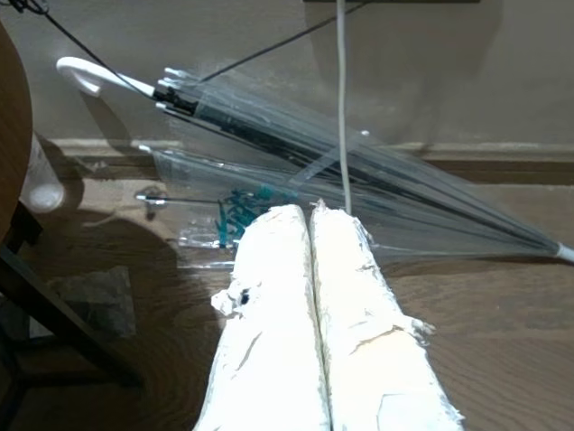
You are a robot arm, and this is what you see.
Need to know how much deeper the wood floor at (532,367) is than pixel (25,105). [centimetres] Format: JSON -> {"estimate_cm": 36.6}
Need to know how much deeper pixel (533,260) is than pixel (547,77). [centimetres] Format: JSON -> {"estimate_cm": 10.7}
Need to know how much deeper pixel (56,179) is than pixel (108,67). [centimetres] Format: JSON -> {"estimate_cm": 16.1}
